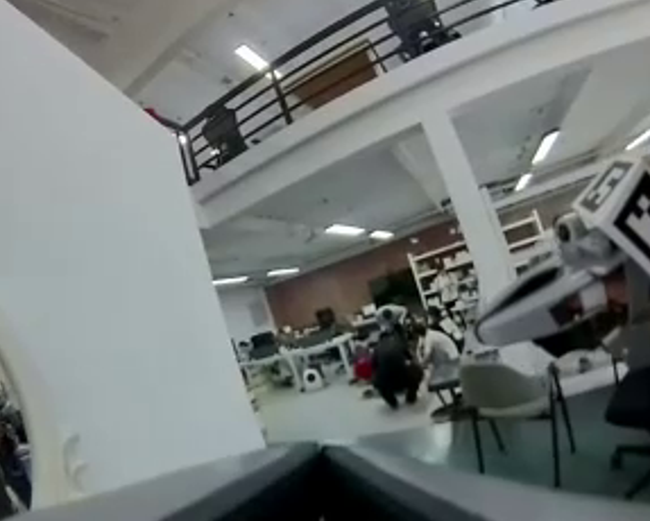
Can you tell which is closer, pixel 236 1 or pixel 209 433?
pixel 209 433

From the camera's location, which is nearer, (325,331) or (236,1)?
(236,1)

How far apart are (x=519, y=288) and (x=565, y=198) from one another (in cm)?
554.9

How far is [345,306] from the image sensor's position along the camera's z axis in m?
6.011

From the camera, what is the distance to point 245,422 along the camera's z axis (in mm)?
1067

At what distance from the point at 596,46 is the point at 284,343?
18.910 ft

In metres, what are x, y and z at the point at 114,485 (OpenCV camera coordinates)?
(-0.453, 0.485, 0.574)

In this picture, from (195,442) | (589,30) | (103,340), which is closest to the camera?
(103,340)

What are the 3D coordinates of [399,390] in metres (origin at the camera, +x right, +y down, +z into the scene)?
(0.953, 1.638, 4.088)

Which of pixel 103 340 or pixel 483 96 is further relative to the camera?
pixel 483 96

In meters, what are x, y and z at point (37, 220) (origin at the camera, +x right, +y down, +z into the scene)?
(-0.650, -0.098, 0.631)

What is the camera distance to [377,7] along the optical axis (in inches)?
115.14

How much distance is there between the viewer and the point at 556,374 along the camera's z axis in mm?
1555

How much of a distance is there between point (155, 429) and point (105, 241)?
0.504 metres

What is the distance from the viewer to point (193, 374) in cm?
93.5

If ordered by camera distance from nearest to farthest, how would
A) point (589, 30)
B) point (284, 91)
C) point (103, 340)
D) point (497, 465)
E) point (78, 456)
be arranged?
point (78, 456)
point (103, 340)
point (497, 465)
point (589, 30)
point (284, 91)

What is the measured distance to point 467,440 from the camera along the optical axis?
239.8 centimetres

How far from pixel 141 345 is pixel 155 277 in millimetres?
216

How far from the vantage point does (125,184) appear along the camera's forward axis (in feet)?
3.061

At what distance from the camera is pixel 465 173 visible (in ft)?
8.070

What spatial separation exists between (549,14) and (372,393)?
477.9 cm

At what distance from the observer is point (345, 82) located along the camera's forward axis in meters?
3.087

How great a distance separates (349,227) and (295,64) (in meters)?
2.598
